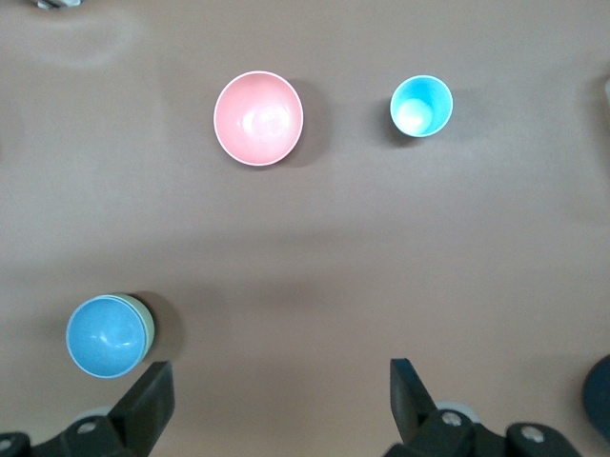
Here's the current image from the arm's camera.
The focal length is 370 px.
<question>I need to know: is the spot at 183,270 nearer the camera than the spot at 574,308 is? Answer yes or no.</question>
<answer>no</answer>
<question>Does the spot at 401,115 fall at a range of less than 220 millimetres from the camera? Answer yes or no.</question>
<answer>no</answer>
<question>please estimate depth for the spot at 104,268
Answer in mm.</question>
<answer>668</answer>
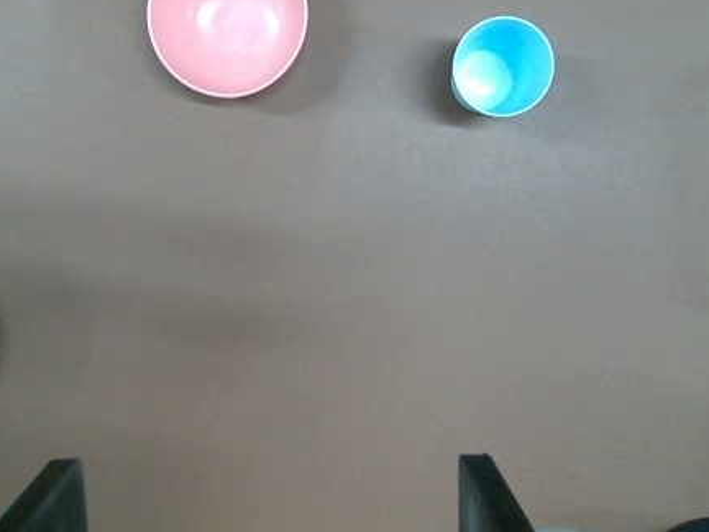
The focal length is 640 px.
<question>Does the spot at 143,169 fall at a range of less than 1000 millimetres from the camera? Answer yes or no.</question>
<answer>yes</answer>
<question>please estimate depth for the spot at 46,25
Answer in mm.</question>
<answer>560</answer>
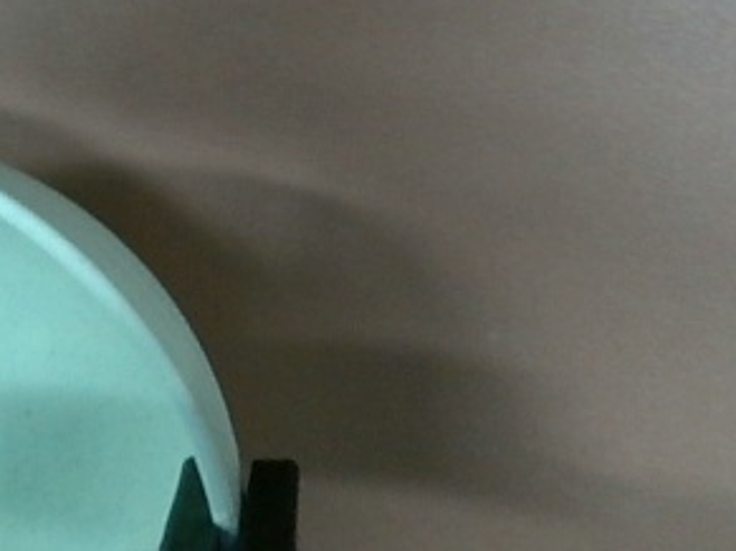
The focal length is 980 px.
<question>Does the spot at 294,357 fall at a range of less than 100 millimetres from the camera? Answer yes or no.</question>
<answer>no</answer>
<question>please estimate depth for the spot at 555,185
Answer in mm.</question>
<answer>174</answer>
